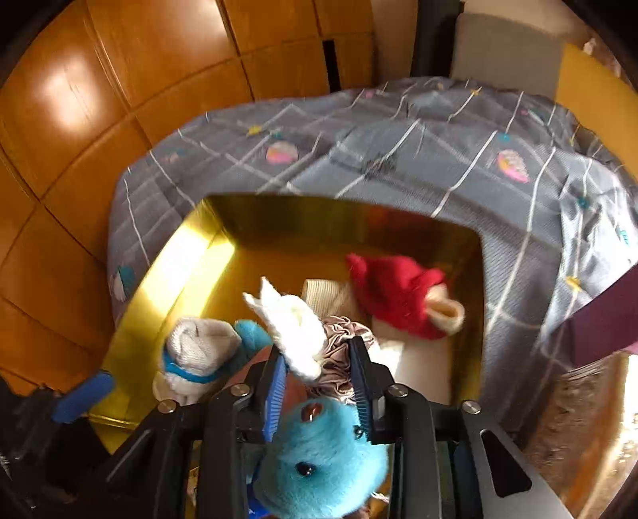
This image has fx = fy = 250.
What's the depth of the point at (489, 150) in this frame?
[1] 151 mm
[2] 262 mm
[3] 455 mm
[2]
Is the point at (344, 99) in excess of 300 mm from the lens?
[1] No
[2] Yes
[2]
Give me the range from the camera to the point at (254, 100).
[1] 687 mm
[2] 1034 mm
[1]
Camera-to-point at (347, 108) range?
[1] 421 mm
[2] 2101 mm
[3] 1229 mm
[4] 719 mm
[1]
